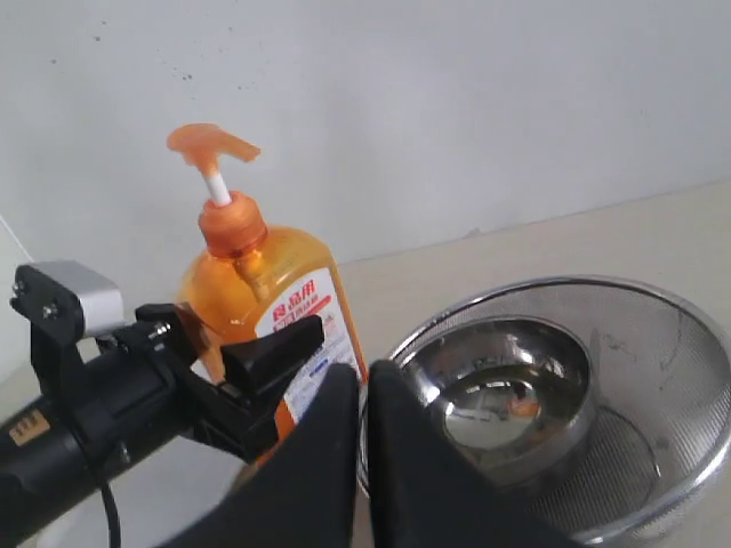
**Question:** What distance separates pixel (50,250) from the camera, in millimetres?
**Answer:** 947mm

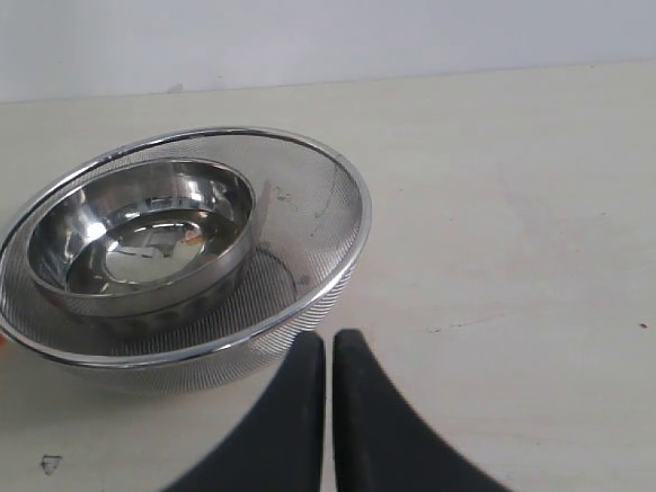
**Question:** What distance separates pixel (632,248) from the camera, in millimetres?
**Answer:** 371mm

